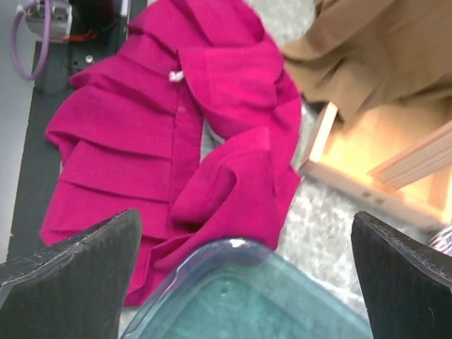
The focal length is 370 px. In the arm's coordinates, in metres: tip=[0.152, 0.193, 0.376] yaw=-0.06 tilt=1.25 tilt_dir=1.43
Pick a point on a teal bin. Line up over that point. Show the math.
Teal bin: at (237, 328)
Spot straight below the gripper: (194, 284)
Offset right in the picture ≈ 0.060 m
Offset up in the picture ≈ -0.052 m
Picture right, in the arm's axes = (cos(yaw), sin(yaw)) = (cos(-0.06), sin(-0.06)) = (0.998, -0.060)
Picture up, in the arm's axes = (-sin(yaw), cos(yaw)) = (0.060, 0.998)
Move = offset right · picture right + offset up · picture up = 0.060 · (0.998, -0.060) + (-0.052) · (0.060, 0.998) = (0.057, -0.055) m
New position = tip + move = (0.152, 0.193) + (0.057, -0.055) = (0.209, 0.138) m
Length of the move = √(0.057² + (-0.055)²) = 0.079 m
Lined up already (within 0.02 m)? 0.079 ≥ 0.02, so no
